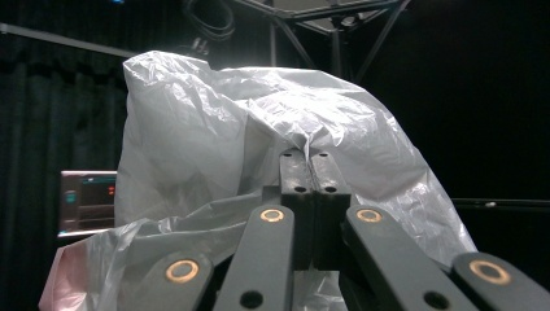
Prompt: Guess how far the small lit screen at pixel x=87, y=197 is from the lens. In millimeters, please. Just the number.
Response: 1515

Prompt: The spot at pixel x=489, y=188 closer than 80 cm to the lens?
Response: no

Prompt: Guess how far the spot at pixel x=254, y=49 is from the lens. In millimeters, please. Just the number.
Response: 2413

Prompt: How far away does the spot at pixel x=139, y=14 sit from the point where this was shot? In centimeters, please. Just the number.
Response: 202.0

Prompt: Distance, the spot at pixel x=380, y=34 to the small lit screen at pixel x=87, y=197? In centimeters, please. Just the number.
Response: 181.9

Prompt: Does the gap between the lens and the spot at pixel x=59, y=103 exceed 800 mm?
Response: yes

